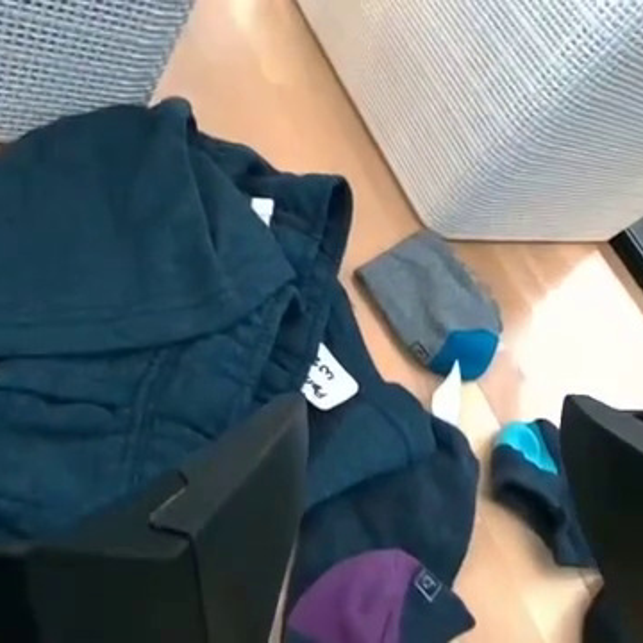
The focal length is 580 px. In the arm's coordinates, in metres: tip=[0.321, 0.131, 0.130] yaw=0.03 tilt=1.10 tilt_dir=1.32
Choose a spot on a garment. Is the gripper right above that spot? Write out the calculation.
Garment: at (438, 309)
Going straight down, the gripper lands at: (232, 595)
Gap right in the image ~ 0.103 m
Gap up in the image ~ 0.181 m
Image right, in the arm's axes = (cos(yaw), sin(yaw)) = (cos(0.03), sin(0.03)) = (1.000, 0.030)
Image up, in the arm's axes = (-sin(yaw), cos(yaw)) = (-0.030, 1.000)
Move = gap right * image right + gap up * image up = 0.103 * (1.000, 0.030) + 0.181 * (-0.030, 1.000) = (0.098, 0.184) m
Goal = tip + move = (0.321, 0.131) + (0.098, 0.184) = (0.419, 0.315) m
Distance to move = sqrt(0.098**2 + 0.184**2) = 0.208 m
Lined up (within 0.02 m)? 0.208 >= 0.02, so no
